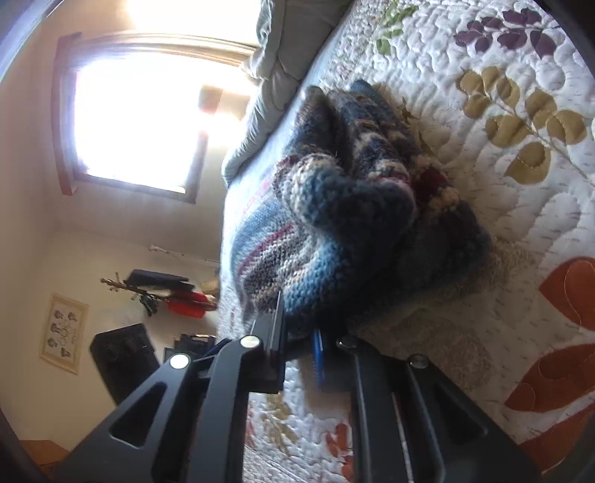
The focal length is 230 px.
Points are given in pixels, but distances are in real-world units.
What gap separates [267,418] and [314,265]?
1.093 feet

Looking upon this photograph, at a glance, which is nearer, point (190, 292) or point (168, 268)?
point (190, 292)

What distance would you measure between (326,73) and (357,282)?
40.8 cm

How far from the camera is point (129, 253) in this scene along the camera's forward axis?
234.5 cm

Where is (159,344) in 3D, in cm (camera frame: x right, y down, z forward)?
(-155.9, 112.3, 201.6)

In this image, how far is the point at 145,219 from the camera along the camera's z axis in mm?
2293

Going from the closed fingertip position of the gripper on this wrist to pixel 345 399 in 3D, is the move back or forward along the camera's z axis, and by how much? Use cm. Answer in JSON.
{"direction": "forward", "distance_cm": 2.4}

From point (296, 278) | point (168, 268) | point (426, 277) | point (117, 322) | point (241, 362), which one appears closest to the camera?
point (241, 362)

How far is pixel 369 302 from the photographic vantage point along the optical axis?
0.117 meters

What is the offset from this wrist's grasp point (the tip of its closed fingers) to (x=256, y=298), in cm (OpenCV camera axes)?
(-3.1, 0.2, 2.6)

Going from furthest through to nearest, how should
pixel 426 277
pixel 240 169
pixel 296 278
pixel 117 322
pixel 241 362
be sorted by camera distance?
pixel 117 322 → pixel 240 169 → pixel 296 278 → pixel 426 277 → pixel 241 362

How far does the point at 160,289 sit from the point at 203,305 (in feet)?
1.750

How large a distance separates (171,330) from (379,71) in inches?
108.51

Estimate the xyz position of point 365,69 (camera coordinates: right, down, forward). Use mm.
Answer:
(81, -213, 209)

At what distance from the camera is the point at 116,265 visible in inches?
85.25

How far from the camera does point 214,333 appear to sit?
2372 mm

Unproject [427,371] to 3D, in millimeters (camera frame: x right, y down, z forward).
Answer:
(45, 44, 60)

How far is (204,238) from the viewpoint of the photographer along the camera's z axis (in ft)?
8.897

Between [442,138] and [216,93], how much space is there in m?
1.958

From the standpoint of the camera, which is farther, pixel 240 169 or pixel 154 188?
pixel 154 188

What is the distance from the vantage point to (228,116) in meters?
1.662

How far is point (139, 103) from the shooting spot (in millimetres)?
1418

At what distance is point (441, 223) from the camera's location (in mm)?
87

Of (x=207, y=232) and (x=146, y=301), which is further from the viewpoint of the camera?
(x=207, y=232)

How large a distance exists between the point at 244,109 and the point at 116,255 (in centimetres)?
234.5

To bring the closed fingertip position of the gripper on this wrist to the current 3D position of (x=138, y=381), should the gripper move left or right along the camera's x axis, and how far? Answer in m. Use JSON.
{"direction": "left", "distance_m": 0.173}

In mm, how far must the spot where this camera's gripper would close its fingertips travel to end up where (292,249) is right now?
36
